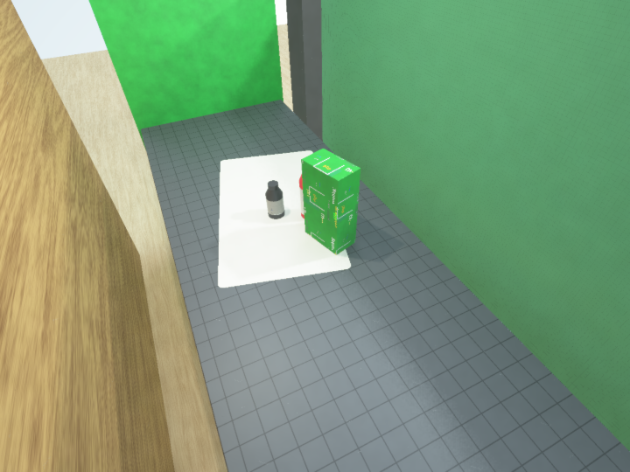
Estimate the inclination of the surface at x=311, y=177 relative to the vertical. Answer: 0°
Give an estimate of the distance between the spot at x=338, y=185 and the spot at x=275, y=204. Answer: 268 millimeters
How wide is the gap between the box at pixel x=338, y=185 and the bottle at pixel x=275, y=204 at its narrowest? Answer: 91 millimeters
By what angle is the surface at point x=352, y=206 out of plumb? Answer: 0°
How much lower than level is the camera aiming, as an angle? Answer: 43°
